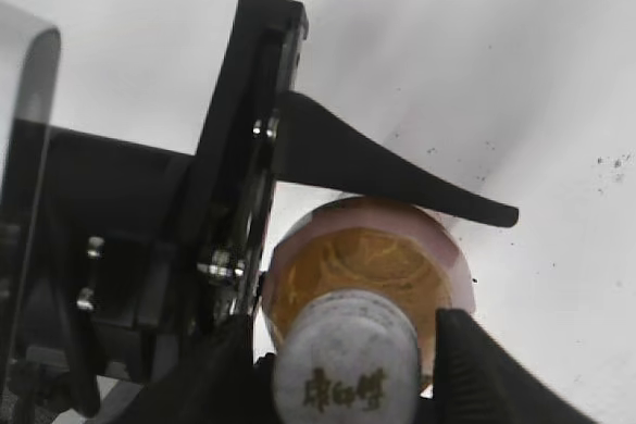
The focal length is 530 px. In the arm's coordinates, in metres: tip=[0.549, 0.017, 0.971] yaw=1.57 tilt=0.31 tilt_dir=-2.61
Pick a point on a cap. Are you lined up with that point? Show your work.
Cap: at (346, 387)
Spot straight below the gripper: (345, 352)
Gap right in the picture ~ 0.004 m
Gap up in the picture ~ 0.003 m
Picture right, in the arm's axes = (cos(yaw), sin(yaw)) = (cos(1.57), sin(1.57)) = (0.001, 1.000)
Picture up, in the arm's axes = (-sin(yaw), cos(yaw)) = (-1.000, 0.001)
Move = gap right * picture right + gap up * picture up = 0.004 * (0.001, 1.000) + 0.003 * (-1.000, 0.001) = (-0.003, 0.004) m
New position = tip + move = (0.549, 0.017) + (-0.003, 0.004) = (0.546, 0.021) m
Distance to move = sqrt((-0.003)**2 + 0.004**2) = 0.005 m
Lined up (within 0.02 m)? 0.005 < 0.02, so yes
